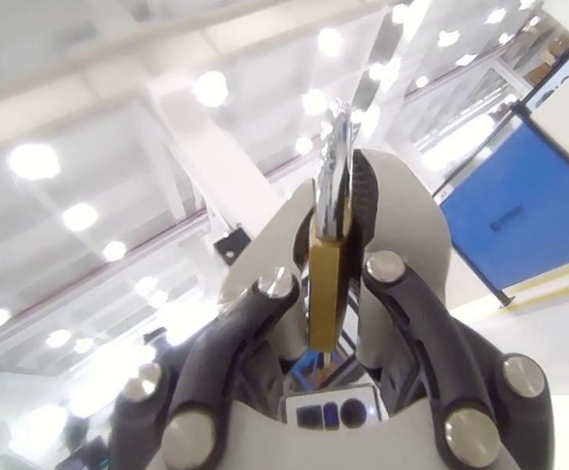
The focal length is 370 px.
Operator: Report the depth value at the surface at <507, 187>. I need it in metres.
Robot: ~2.512 m.
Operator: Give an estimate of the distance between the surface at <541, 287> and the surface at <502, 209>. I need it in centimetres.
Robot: ~71.0 cm.
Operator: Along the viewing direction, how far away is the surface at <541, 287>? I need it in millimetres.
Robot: ~2749 mm.
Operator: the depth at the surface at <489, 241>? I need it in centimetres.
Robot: ~300.8 cm.
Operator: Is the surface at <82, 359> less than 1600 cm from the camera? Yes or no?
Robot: Yes.
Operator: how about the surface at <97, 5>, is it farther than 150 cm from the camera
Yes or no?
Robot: Yes.
